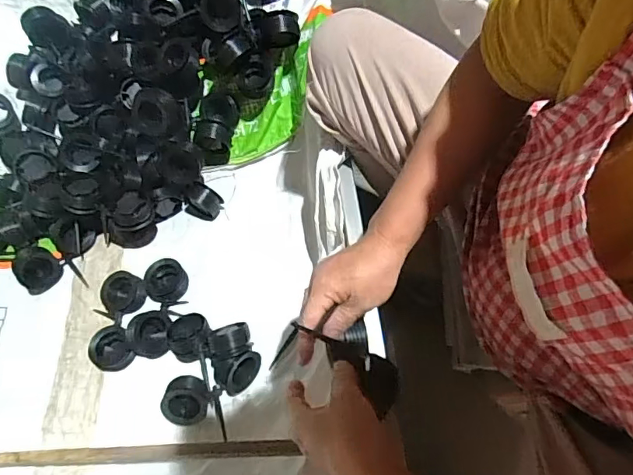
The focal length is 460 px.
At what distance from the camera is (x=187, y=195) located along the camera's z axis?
73.8 centimetres

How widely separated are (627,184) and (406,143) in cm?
29.1

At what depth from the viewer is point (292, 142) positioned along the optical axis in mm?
731

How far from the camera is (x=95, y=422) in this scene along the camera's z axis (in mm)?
626

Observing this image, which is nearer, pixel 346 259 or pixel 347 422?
pixel 347 422

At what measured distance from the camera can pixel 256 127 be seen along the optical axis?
2.462 ft

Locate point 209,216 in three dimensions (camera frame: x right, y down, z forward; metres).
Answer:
(-0.173, -0.035, 0.747)

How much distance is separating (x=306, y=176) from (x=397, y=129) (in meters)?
0.211

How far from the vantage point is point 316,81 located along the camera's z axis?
0.531m

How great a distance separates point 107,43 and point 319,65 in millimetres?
435

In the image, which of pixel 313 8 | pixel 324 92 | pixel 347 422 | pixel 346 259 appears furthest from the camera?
pixel 313 8

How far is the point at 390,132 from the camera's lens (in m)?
0.511

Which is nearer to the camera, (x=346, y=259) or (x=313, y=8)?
(x=346, y=259)

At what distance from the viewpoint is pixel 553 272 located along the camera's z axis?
0.869 ft

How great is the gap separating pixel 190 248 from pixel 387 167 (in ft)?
1.159

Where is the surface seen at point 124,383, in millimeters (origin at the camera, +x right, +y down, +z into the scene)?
(-270, 205, 649)

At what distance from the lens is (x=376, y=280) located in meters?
0.409

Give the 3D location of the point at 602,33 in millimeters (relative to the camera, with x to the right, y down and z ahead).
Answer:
(146, -105, 236)

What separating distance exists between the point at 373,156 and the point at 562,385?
1.029 feet

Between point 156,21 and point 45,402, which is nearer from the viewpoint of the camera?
point 45,402

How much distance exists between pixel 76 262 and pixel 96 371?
178mm

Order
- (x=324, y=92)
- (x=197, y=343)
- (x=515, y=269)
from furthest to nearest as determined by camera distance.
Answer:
(x=197, y=343) → (x=324, y=92) → (x=515, y=269)

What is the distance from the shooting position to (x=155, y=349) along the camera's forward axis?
2.172 ft
